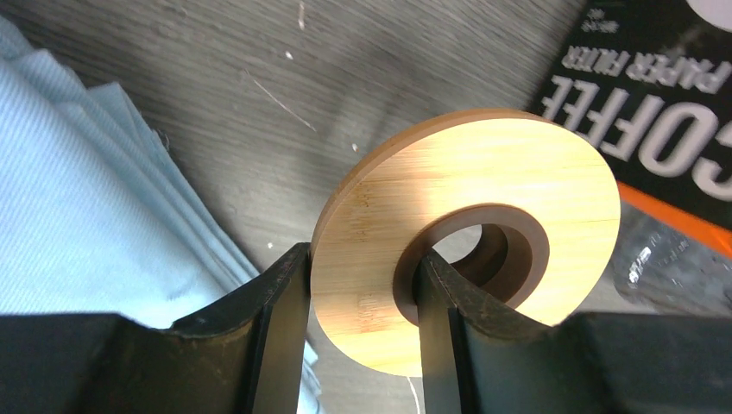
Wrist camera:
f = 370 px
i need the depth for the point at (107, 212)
The point at (107, 212) sits about 0.126m away.
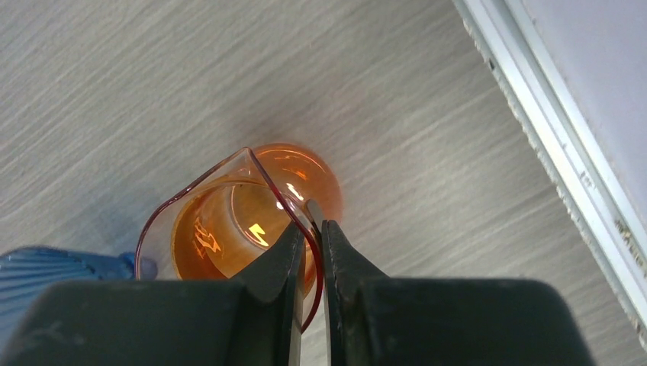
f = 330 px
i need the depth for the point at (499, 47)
The point at (499, 47) sits about 0.220m away.
